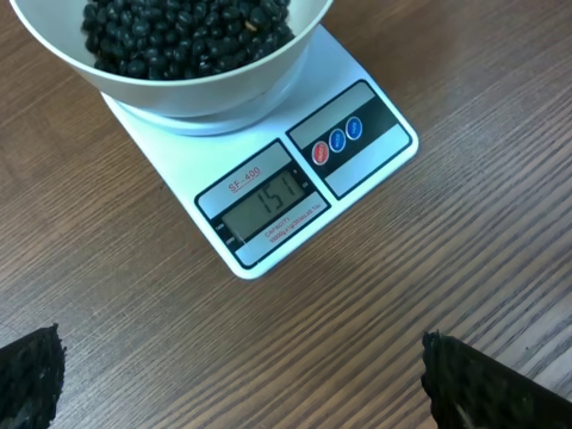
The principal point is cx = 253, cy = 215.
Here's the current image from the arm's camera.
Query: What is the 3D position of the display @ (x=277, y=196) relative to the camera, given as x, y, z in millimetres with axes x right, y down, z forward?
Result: (15, -12, 242)
